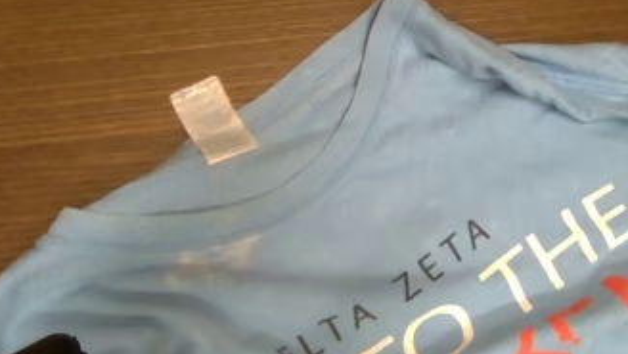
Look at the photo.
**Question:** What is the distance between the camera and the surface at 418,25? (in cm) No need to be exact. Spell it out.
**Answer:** Thirty-four centimetres.

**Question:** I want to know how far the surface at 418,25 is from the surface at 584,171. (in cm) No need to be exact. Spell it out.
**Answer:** Twelve centimetres.

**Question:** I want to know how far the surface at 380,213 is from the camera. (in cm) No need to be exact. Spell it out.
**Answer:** Thirty-three centimetres.

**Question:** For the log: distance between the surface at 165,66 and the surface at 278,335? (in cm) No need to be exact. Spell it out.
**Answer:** Fifteen centimetres.

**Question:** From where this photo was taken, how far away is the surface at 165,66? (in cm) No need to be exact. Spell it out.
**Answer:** Thirty-four centimetres.

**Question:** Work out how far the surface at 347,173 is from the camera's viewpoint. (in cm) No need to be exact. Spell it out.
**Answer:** Thirty-three centimetres.

